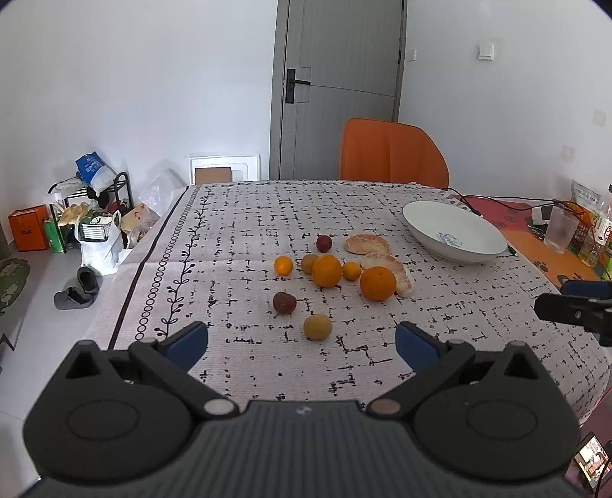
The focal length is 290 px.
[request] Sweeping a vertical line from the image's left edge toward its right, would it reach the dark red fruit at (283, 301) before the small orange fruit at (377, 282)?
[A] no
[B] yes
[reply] B
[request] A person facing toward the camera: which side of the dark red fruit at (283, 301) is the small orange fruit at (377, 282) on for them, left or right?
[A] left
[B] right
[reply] A
